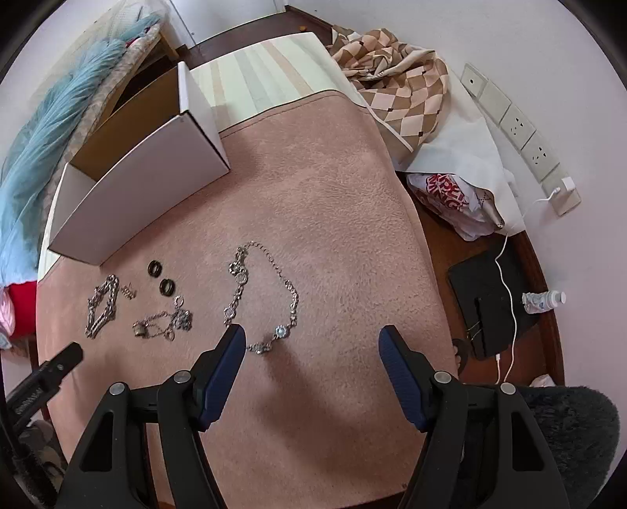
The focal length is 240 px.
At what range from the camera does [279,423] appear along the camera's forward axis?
0.126 meters

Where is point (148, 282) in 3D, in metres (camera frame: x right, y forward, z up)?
(-0.134, 0.166, -0.013)

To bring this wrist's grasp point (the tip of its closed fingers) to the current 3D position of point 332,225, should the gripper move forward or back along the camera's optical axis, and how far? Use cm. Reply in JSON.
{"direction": "forward", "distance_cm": 2.3}

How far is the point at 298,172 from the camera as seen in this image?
0.167 meters

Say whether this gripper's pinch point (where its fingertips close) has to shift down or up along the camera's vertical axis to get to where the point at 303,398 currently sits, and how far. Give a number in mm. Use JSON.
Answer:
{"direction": "down", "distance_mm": 42}

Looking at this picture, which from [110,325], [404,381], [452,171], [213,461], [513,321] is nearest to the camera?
[404,381]

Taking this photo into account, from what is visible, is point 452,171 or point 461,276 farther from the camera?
point 461,276

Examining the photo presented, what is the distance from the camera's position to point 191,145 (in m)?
0.135

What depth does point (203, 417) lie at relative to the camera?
0.060 metres

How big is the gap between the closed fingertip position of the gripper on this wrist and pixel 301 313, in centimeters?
1.6

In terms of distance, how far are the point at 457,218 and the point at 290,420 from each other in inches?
21.90

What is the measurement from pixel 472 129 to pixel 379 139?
0.488m

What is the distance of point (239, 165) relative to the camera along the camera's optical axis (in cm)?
17.8

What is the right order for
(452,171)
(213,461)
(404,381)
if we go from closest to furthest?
(404,381), (213,461), (452,171)

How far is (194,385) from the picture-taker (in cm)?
6.9

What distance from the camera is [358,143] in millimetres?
166

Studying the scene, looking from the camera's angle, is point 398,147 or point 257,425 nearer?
point 257,425

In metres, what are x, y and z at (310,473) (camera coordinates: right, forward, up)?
(-0.001, 0.114, -0.135)

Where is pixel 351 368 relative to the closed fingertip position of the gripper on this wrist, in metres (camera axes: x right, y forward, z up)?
(0.022, 0.000, -0.022)

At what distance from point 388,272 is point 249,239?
92 millimetres

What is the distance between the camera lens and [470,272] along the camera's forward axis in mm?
524

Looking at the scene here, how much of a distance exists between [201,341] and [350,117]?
209 millimetres

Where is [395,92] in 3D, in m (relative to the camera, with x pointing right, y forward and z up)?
(0.222, 0.487, 0.456)

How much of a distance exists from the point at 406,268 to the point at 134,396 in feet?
0.503

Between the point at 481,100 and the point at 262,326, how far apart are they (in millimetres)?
718

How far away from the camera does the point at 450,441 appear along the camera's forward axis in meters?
0.044
